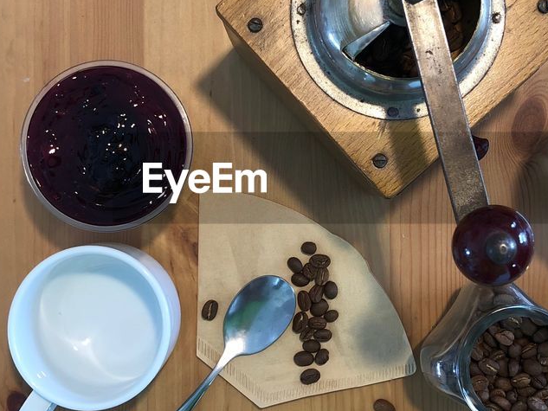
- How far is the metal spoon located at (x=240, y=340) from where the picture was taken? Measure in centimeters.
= 48
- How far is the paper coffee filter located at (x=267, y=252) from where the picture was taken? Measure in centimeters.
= 49
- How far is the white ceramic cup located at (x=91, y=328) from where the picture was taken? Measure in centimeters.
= 48
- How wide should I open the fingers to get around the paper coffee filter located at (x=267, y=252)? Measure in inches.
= 5
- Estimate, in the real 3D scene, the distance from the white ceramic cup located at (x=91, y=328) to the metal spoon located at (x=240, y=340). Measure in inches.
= 3
